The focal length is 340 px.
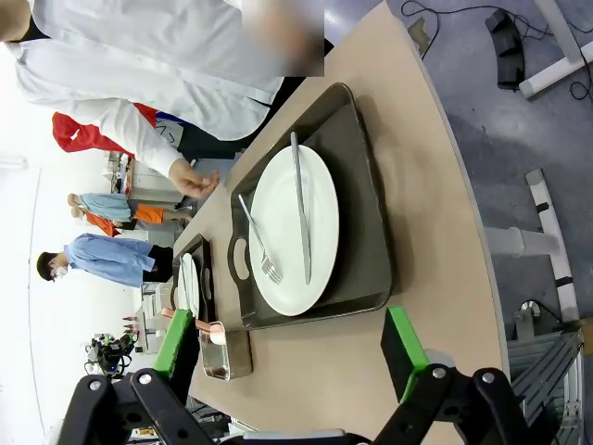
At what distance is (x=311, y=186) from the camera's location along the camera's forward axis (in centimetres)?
47.5

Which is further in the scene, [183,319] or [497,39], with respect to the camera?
[497,39]

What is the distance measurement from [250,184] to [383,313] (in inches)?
15.03

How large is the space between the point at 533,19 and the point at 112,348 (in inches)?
76.79

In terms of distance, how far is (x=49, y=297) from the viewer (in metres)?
3.577

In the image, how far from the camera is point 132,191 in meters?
3.888

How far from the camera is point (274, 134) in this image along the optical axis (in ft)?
1.961

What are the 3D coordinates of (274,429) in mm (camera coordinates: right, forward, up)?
(-44, 560, -383)

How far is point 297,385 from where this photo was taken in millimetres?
504

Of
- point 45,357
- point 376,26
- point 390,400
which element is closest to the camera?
point 390,400

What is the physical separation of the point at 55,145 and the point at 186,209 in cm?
207.6

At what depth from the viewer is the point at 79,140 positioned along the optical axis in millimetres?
2016

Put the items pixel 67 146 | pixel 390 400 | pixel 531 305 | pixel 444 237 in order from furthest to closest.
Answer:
pixel 67 146 > pixel 531 305 > pixel 390 400 > pixel 444 237

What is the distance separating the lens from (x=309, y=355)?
481mm

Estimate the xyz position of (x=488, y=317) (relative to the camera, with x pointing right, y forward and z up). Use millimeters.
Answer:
(168, 257, -79)

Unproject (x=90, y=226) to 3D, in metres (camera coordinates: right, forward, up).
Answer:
(-2.960, 4.177, 0.018)

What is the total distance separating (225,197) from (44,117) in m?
3.834

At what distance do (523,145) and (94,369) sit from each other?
1739 mm

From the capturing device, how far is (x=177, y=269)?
1.152 meters

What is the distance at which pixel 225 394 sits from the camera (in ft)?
2.531

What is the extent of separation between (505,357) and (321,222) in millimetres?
283

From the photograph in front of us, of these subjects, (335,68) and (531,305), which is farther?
(531,305)

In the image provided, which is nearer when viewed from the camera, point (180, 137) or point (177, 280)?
point (177, 280)
